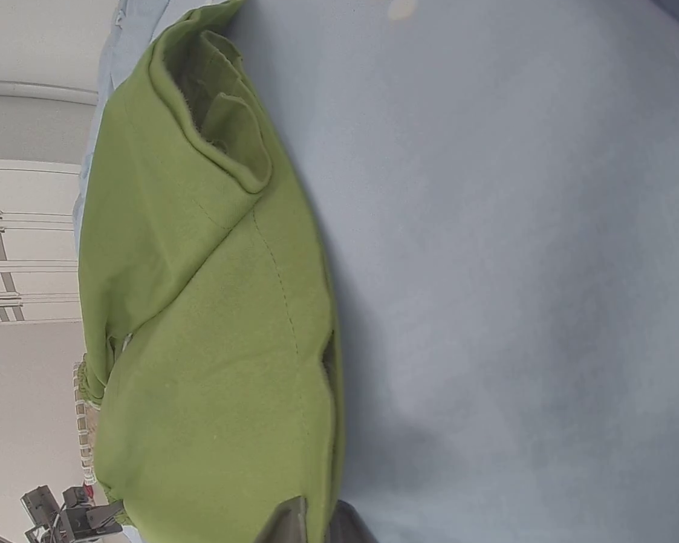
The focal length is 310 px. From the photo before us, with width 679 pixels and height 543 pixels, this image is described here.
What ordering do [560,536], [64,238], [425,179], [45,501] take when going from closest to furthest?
[560,536] < [425,179] < [45,501] < [64,238]

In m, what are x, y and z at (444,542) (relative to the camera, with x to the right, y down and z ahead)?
(0.028, 0.062, 0.055)

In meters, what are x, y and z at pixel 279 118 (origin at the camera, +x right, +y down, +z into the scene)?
(-0.021, -0.059, 0.116)

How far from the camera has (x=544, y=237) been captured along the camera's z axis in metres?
0.06

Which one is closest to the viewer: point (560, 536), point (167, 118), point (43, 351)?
point (560, 536)

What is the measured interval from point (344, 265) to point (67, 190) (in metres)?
1.67

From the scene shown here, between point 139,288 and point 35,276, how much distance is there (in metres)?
2.11

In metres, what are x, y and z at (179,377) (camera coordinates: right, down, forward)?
(-0.080, 0.051, 0.136)

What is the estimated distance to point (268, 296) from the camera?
101 mm

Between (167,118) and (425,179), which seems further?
(167,118)

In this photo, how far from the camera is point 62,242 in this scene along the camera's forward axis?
4.413ft

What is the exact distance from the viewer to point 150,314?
0.563 feet

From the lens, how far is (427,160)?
7.3 centimetres

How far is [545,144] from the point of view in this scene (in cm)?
5.5

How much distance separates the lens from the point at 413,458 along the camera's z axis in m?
0.07

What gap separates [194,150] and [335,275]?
6.6cm

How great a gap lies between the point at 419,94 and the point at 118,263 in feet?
0.61

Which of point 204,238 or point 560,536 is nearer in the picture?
point 560,536

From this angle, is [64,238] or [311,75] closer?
[311,75]

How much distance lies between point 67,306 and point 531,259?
2654mm

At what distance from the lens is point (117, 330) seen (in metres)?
0.22

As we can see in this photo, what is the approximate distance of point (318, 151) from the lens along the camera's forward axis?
10.0 centimetres

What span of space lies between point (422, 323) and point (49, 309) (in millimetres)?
2671
